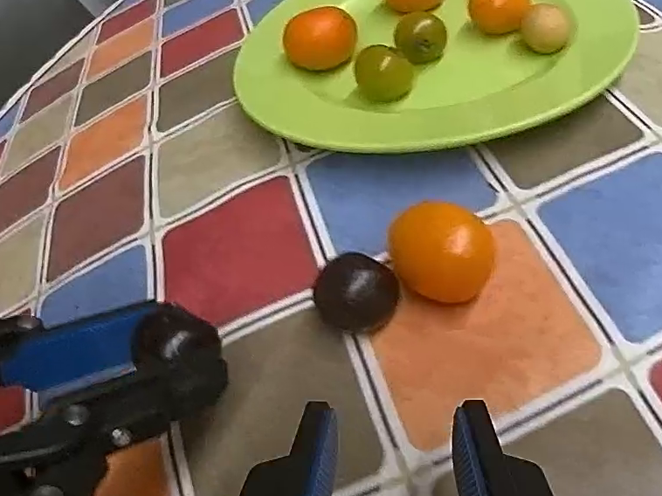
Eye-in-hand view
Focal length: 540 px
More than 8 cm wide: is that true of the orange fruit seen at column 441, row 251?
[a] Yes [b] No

b

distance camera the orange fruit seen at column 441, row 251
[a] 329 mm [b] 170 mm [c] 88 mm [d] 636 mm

b

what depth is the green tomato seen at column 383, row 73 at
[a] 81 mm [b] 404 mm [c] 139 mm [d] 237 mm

d

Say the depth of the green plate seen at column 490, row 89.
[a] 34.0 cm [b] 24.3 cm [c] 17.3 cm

b

